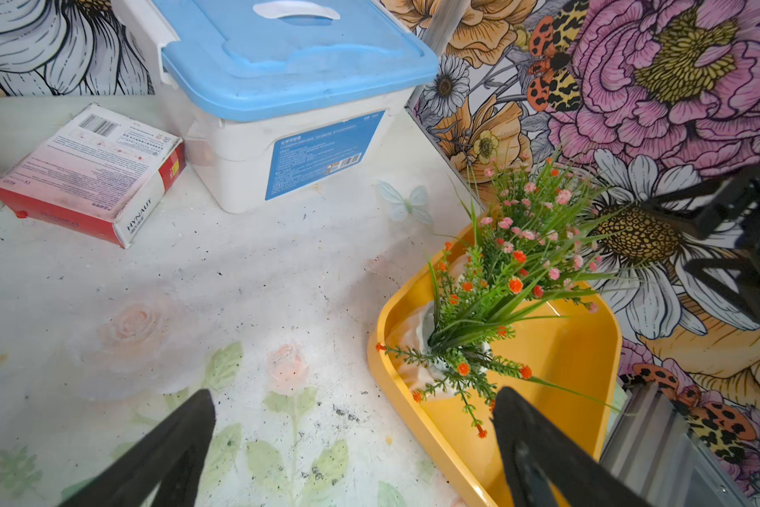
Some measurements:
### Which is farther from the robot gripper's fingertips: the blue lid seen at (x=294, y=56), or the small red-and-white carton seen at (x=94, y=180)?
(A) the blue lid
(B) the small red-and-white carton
(B) the small red-and-white carton

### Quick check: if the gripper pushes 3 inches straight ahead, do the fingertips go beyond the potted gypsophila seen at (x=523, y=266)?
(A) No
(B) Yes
(A) No

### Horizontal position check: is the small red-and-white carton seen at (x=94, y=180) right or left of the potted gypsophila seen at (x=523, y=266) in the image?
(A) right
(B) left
(B) left

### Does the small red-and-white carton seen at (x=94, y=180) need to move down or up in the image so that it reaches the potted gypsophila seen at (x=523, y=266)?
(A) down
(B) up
(A) down

